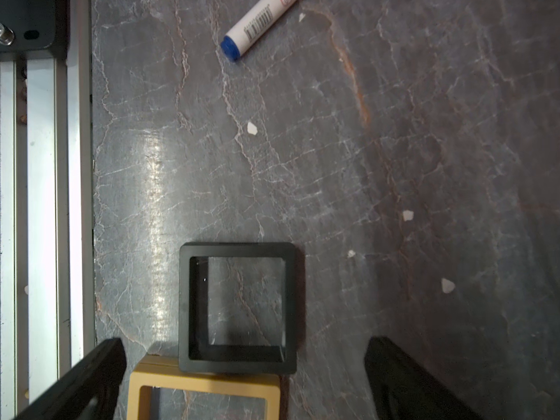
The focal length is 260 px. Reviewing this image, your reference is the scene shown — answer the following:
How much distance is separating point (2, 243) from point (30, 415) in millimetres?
167

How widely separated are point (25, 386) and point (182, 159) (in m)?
0.179

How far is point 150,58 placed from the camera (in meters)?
0.170

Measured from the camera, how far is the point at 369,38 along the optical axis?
18.8cm

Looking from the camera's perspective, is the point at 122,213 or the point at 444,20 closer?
the point at 122,213

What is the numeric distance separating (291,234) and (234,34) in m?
0.126

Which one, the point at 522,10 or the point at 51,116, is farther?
the point at 522,10

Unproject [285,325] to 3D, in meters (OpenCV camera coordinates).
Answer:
(0.002, 0.063, 0.158)

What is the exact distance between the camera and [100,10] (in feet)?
0.546

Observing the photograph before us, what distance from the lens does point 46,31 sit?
0.497 feet

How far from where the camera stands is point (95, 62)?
16.5 cm

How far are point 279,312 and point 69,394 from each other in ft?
0.415

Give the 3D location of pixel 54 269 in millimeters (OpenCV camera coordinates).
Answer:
(-154, 38, 158)

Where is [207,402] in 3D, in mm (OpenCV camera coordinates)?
(-48, 118, 168)

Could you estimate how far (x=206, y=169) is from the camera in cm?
17.2

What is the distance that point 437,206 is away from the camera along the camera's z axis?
189 millimetres

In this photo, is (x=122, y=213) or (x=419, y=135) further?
(x=419, y=135)

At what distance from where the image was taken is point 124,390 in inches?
6.35

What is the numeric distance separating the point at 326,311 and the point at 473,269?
97mm

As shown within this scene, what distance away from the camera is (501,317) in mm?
191

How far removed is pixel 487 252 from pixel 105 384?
221 millimetres
